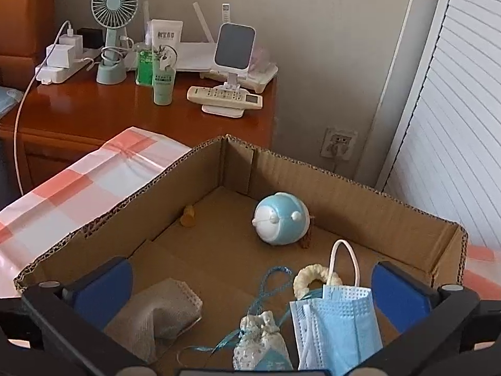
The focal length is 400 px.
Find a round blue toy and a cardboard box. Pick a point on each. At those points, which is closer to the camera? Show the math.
Round blue toy: at (282, 218), depth ≈ 32.3 cm
Cardboard box: at (224, 178), depth ≈ 40.4 cm
Depths: 32.3 < 40.4
Answer: round blue toy
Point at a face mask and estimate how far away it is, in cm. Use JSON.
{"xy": [335, 328], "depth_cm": 21.5}
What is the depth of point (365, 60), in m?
0.883
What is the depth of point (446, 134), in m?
0.694
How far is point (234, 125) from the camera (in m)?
0.656
